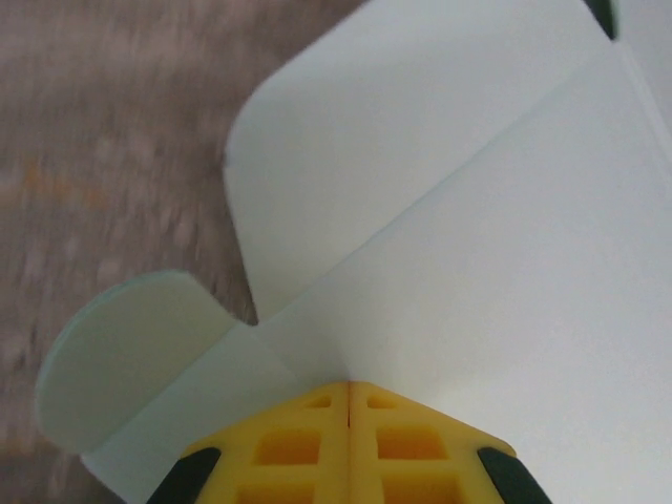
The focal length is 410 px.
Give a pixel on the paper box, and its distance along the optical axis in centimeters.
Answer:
[494, 210], 9.9 centimeters

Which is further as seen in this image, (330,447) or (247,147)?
(247,147)

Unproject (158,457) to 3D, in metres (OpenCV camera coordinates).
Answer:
(-0.039, 0.043, 0.087)

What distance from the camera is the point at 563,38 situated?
0.096 m

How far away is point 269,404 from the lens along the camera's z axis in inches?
3.57

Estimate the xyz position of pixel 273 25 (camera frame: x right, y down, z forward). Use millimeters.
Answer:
(-13, -45, 81)

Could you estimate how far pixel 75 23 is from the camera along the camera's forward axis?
7.3 centimetres

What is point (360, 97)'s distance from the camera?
0.087 metres

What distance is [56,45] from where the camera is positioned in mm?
73

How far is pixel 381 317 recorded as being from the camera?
0.312 feet

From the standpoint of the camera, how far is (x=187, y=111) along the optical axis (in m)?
0.080

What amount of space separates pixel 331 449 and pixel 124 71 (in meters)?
0.076

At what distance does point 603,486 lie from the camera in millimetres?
119

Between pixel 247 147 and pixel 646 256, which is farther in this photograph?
pixel 646 256

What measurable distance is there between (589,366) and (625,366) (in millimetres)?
12

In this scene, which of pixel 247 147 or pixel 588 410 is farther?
pixel 588 410

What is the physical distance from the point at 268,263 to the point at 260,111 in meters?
0.031

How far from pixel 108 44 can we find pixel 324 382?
0.080 meters
